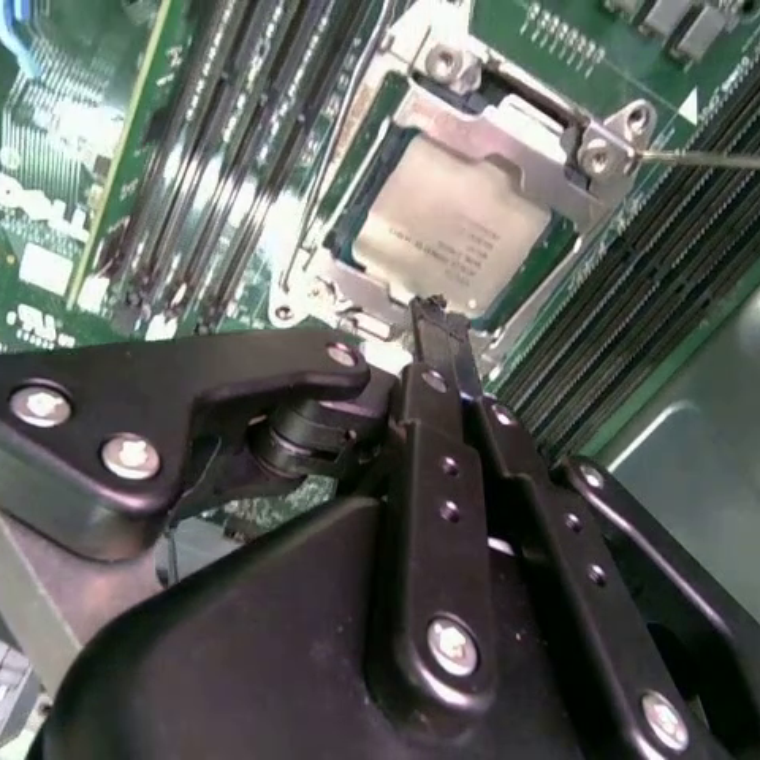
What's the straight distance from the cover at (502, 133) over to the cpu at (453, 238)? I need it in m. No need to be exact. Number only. 0.03
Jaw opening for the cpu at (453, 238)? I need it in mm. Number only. 43
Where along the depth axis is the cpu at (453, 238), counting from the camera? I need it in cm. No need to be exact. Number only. 17
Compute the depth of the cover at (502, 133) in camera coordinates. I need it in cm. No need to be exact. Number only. 15
